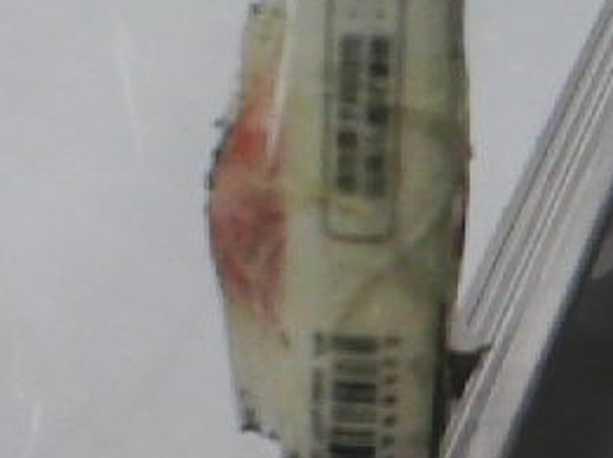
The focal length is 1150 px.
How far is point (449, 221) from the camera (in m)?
0.089
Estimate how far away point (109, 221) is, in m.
0.192
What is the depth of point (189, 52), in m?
0.207
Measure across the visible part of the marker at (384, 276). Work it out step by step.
True size ≈ 1.4 cm
Opposite edges: (286, 274), (457, 279)
Size in pixels = √((457 - 286)² + (279 - 274)²) = 171 px
